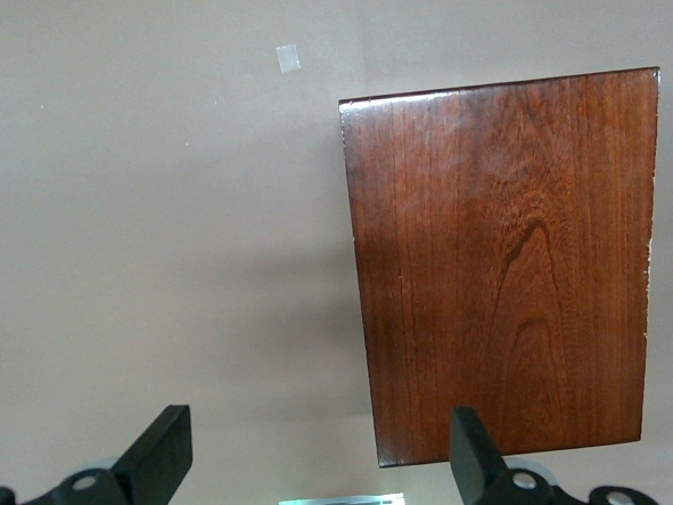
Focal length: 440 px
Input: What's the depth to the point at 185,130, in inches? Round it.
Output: In this image, the depth of the point at 185,130 is roughly 22 inches.
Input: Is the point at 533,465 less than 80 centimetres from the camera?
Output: yes
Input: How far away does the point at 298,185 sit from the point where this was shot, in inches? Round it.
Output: Looking through the camera, the point at 298,185 is about 23 inches away.
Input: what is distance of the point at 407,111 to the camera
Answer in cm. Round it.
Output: In this image, the depth of the point at 407,111 is roughly 35 centimetres.
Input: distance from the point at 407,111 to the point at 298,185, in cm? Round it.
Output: The point at 298,185 lies at a distance from the point at 407,111 of about 25 centimetres.
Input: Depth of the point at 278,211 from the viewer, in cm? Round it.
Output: The point at 278,211 sits 58 centimetres from the camera.
